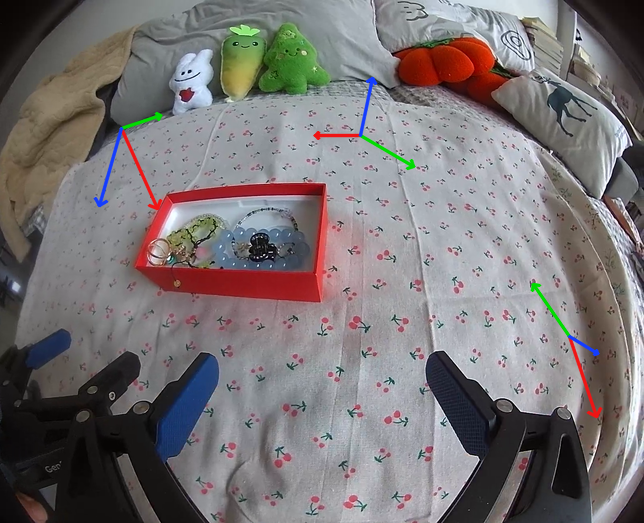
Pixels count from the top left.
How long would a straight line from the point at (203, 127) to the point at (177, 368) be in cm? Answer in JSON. {"value_cm": 38.8}
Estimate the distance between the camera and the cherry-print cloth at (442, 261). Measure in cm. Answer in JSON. {"value_cm": 23.1}
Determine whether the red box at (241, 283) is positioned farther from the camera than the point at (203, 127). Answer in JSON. {"value": false}
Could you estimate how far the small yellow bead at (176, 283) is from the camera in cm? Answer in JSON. {"value_cm": 21.0}
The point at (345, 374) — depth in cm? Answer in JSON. {"value_cm": 18.3}
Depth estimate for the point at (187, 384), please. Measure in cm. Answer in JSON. {"value_cm": 7.7}
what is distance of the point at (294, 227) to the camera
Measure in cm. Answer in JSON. {"value_cm": 21.3}
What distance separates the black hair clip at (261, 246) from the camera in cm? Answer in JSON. {"value_cm": 19.3}
